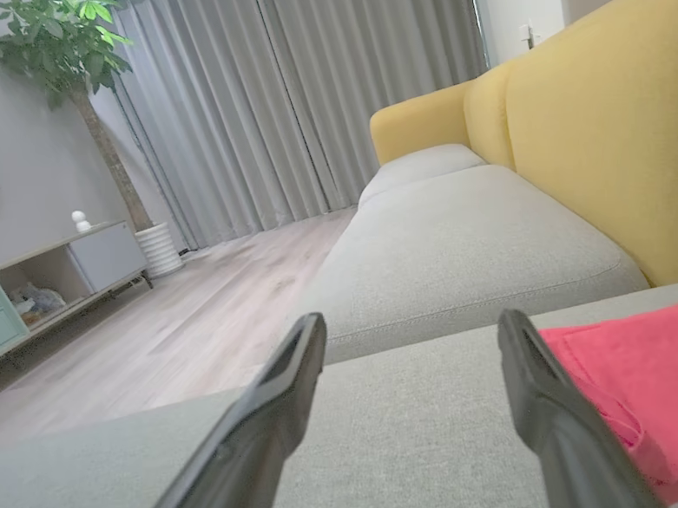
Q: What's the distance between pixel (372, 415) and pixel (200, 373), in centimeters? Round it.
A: ~129 cm.
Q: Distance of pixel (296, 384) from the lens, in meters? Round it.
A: ~0.09 m.
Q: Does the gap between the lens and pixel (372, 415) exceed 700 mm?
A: No.
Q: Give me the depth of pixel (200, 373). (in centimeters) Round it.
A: ~149 cm.
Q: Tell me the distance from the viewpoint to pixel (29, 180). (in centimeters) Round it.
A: ~290 cm.
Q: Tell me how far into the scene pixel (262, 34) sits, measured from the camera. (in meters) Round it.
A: ~3.55 m.
